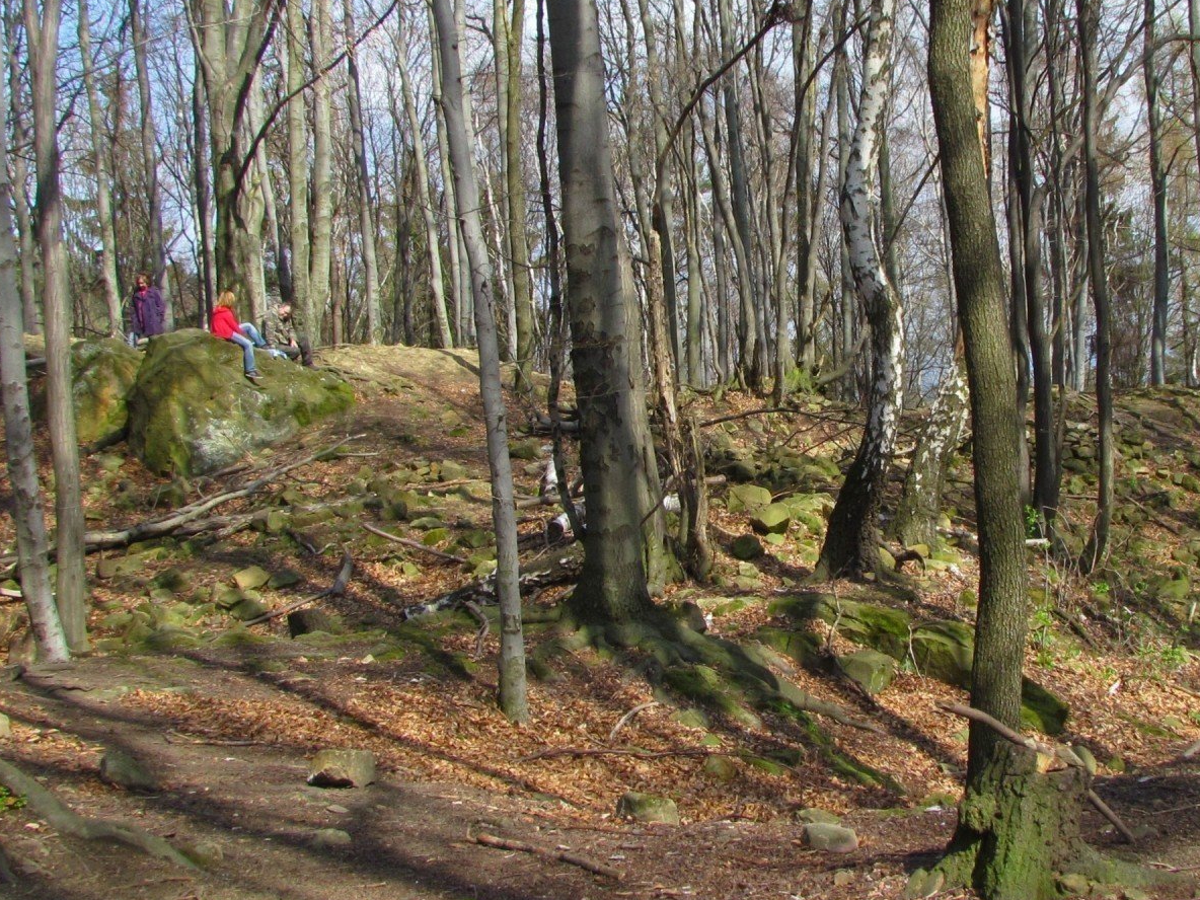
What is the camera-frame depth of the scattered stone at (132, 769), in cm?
481.6
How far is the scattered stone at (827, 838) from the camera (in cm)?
509.8
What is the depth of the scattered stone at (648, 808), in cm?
595.3
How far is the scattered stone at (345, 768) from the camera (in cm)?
562.5
